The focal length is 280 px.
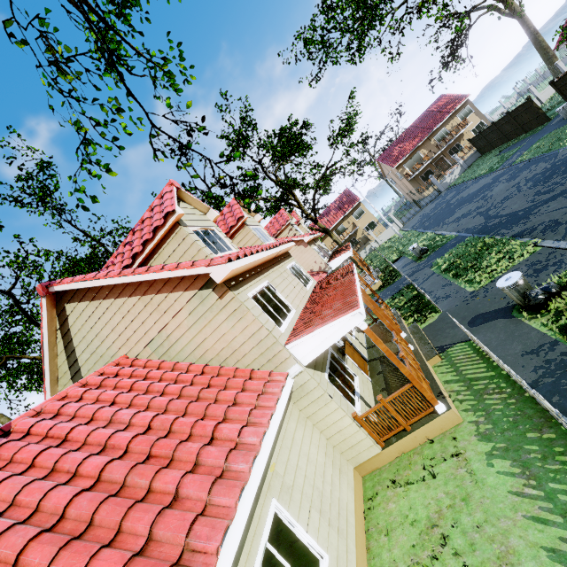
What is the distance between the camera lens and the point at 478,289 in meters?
10.6

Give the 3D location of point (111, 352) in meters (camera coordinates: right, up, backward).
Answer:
(-4.97, -1.98, -8.17)

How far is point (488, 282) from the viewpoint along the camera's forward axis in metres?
10.5

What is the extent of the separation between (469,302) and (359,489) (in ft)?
24.3

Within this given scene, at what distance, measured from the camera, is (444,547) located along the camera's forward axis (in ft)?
15.5

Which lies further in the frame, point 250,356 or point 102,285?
point 102,285

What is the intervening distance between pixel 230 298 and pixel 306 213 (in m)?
30.7

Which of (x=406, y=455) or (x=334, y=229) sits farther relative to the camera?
(x=334, y=229)

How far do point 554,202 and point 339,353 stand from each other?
36.9 feet

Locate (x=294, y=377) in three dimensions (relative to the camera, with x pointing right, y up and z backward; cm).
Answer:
(28, -236, -710)

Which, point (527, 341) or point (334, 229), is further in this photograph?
point (334, 229)

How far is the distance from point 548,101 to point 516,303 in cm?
3539

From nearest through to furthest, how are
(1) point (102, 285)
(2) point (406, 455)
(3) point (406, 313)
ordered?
(2) point (406, 455), (1) point (102, 285), (3) point (406, 313)

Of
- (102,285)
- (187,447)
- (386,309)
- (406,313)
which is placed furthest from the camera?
(406,313)

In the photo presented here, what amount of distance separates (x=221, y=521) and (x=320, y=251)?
2135 centimetres

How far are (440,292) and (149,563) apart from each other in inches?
517

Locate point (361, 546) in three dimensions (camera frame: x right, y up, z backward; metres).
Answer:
(1.56, -5.23, -5.64)

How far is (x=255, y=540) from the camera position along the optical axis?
4.16 m

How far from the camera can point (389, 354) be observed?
6531mm

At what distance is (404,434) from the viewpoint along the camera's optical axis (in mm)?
6844

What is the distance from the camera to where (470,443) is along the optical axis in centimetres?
587

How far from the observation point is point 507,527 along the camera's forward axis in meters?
4.34

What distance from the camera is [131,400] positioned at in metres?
5.96
